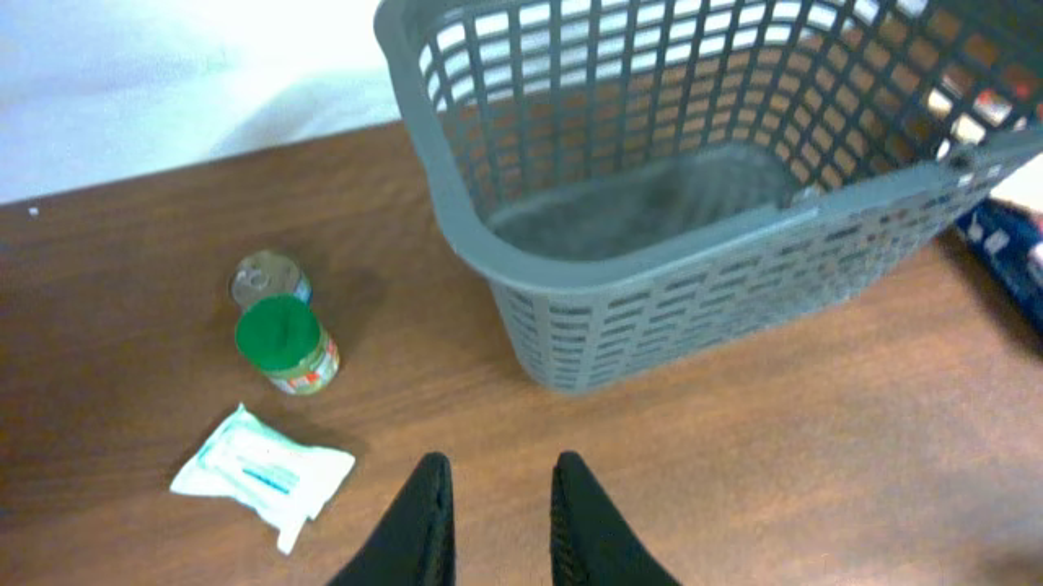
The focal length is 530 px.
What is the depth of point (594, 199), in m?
0.591
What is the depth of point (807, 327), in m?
0.528
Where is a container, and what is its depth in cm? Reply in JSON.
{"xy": [636, 129], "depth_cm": 56.0}
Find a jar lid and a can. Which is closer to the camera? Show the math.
Jar lid: pixel (277, 331), depth ≈ 45.2 cm
Can: pixel (269, 275), depth ≈ 54.3 cm
Compare the depths: 45.2 < 54.3
Closer: jar lid
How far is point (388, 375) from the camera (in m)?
0.517
